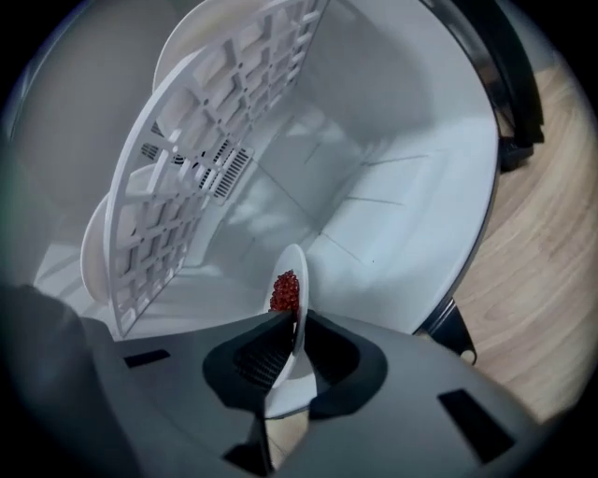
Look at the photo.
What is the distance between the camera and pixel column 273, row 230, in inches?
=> Roughly 9.2 in from the viewpoint.
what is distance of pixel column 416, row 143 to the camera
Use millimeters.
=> About 113 mm.
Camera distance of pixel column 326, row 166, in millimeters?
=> Its depth is about 215 mm.
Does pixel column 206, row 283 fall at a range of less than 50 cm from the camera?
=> Yes.
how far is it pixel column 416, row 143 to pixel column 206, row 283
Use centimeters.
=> Just about 36.3 cm.
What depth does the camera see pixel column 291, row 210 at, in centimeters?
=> Pixel column 291, row 210 sits about 22.8 cm away.
